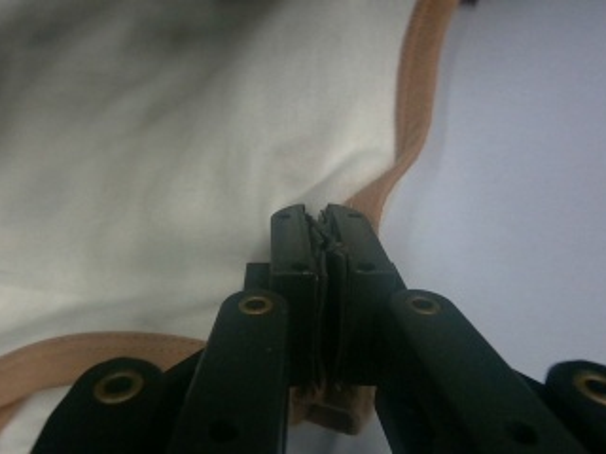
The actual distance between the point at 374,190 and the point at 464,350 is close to 6.7 cm.
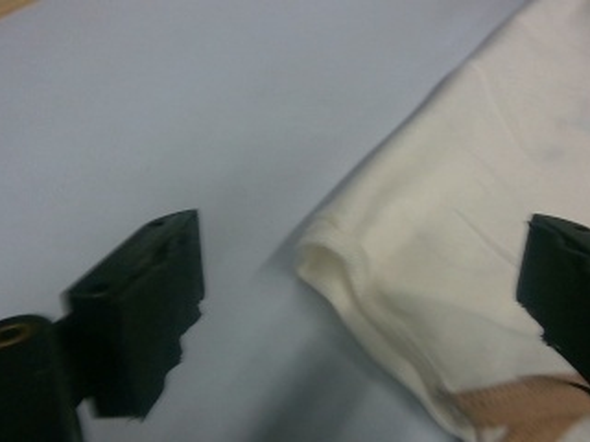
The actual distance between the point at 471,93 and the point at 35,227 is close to 19.7 cm.
